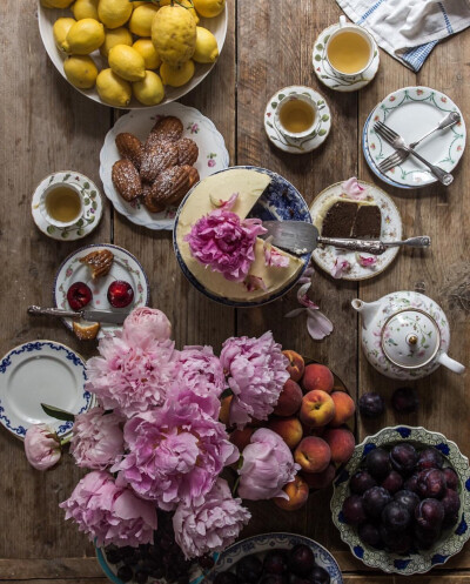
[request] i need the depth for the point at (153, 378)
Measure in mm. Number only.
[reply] 1528
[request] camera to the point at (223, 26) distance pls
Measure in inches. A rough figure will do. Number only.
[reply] 76
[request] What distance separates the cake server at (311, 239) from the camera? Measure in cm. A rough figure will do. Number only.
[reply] 180
